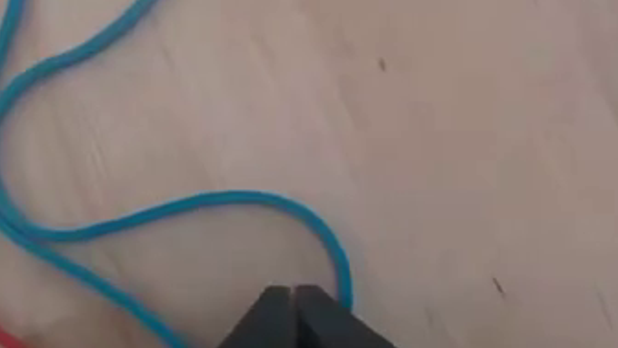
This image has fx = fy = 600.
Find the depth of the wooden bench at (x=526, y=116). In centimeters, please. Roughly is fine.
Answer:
~11 centimeters
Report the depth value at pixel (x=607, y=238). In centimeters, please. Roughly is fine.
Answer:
~11 centimeters
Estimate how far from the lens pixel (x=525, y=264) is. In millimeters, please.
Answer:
~106 millimeters
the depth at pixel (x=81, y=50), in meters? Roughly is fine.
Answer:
~0.10 meters
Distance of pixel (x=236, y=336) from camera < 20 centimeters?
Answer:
yes
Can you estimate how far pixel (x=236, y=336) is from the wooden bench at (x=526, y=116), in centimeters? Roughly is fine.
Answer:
~6 centimeters
